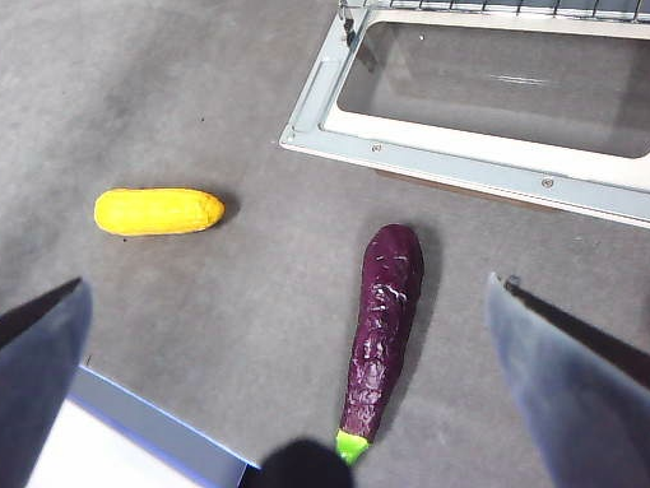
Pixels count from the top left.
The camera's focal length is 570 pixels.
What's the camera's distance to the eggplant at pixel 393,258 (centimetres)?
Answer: 39.3cm
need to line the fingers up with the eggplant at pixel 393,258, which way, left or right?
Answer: right
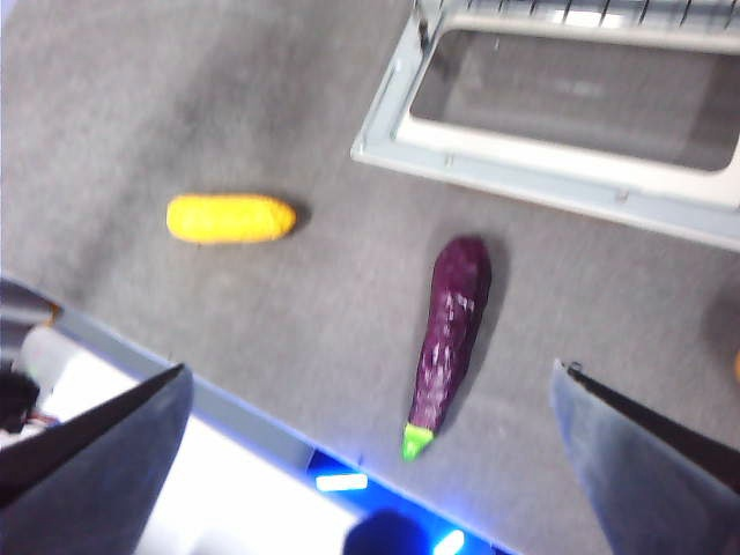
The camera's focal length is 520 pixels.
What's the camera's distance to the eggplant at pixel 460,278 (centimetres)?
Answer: 36.5cm
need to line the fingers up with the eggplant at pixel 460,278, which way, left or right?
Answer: right
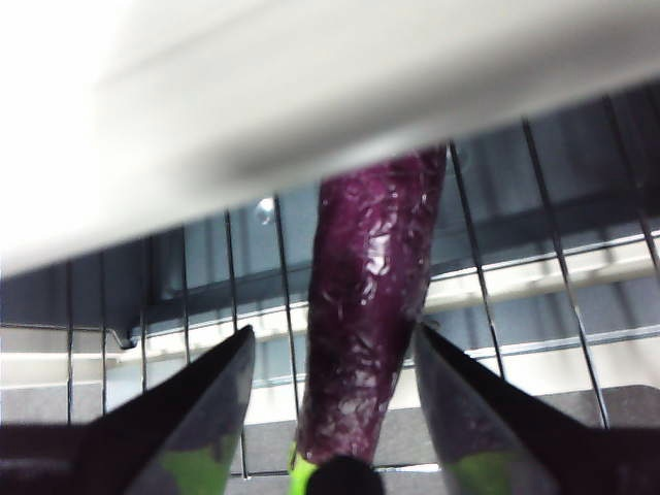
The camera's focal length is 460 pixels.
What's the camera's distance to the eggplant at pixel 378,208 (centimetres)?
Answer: 11.2cm
